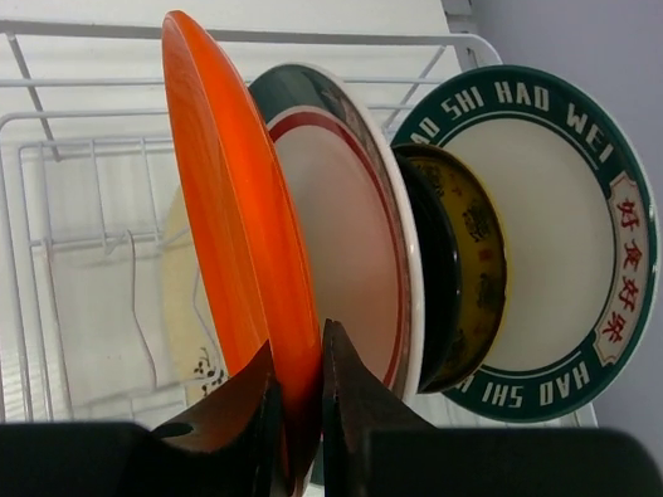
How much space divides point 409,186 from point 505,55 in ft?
1.02

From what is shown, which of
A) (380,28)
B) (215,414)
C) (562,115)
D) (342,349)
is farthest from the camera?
(380,28)

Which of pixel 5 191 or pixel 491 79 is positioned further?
pixel 5 191

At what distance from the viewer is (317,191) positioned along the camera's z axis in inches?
9.20

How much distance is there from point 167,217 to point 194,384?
0.11 metres

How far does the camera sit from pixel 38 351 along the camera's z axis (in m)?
0.29

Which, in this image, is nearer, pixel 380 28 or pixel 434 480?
pixel 434 480

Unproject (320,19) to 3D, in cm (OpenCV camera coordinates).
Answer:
(-1.0, -19.2, 42.4)

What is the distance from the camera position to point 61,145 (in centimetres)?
31.5

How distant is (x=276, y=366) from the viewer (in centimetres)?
10.5

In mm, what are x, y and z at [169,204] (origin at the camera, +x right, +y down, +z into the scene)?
(-112, -30, 342)

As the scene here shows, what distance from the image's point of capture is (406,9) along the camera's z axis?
0.46 metres

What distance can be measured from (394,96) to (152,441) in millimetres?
423

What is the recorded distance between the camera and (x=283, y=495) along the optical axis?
10.7cm

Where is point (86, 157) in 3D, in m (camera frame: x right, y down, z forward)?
(-0.163, -0.060, 0.329)

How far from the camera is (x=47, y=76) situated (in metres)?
0.33

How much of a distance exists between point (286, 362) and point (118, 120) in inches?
11.65

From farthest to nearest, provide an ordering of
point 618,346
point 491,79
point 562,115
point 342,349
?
point 491,79, point 562,115, point 618,346, point 342,349

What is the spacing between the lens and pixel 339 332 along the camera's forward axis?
0.432ft

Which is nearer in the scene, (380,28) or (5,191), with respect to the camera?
(5,191)

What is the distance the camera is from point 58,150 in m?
0.32

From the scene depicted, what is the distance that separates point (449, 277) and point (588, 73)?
0.29 m

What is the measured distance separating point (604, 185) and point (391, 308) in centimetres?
12.3
